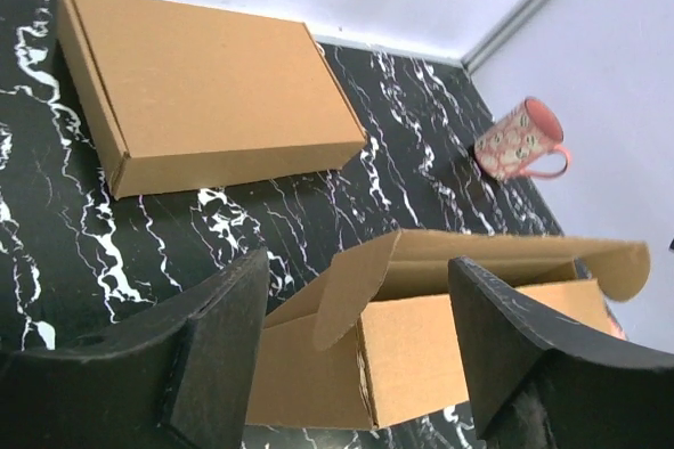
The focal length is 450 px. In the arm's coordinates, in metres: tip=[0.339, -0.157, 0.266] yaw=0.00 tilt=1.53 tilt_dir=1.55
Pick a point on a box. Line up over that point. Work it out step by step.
Box: pixel (199, 96)
Where the gripper would land: (177, 416)
Offset right in the picture ≈ -0.063 m (as if seen from straight overhead; perspective puts the point's pixel right of the landing spot)
Offset up in the picture ≈ 0.250 m
Picture right, in the arm's axes = (cos(yaw), sin(yaw)) = (cos(0.00), sin(0.00)) = (1.000, 0.000)
Picture up, in the arm's axes = (-sin(yaw), cos(yaw)) = (0.000, 1.000)
Move = offset right · picture right + offset up · picture up = -0.063 · (1.000, 0.000) + 0.250 · (0.000, 1.000) = (-0.063, 0.250) m
Target = tip + move = (0.339, -0.157) + (-0.063, 0.250) = (0.276, 0.093) m
Length of the move = √((-0.063)² + 0.250²) = 0.258 m
Lined up already (within 0.02 m)? 0.258 ≥ 0.02, so no
